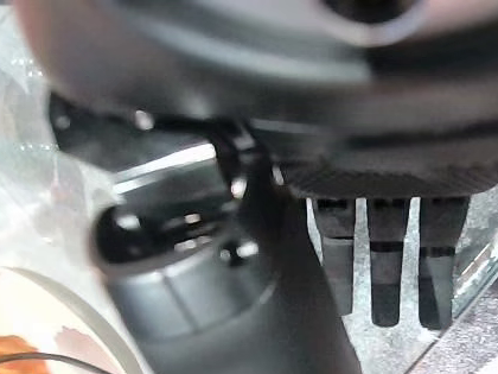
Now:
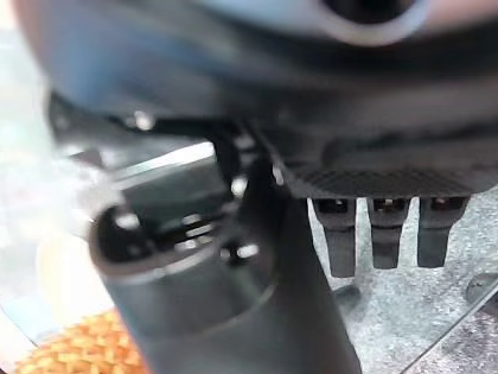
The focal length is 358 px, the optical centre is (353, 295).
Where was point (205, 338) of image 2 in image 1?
on the gripper
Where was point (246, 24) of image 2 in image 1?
on the gripper
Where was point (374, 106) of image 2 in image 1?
on the gripper
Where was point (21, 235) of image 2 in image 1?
out of view
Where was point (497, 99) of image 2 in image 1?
on the gripper
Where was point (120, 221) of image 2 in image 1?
on the gripper
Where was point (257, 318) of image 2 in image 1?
on the gripper
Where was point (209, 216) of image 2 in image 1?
on the gripper
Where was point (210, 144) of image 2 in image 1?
on the gripper
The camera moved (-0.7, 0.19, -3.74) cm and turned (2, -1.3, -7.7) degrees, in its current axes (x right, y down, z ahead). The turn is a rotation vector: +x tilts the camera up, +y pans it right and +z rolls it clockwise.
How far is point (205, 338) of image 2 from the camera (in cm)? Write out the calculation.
Match in image 1: it moves with the camera, so can't triangulate
Depth by eye ≈ 5.5 cm
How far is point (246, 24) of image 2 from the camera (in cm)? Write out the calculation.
Match in image 1: it moves with the camera, so can't triangulate
Depth by eye ≈ 3.8 cm
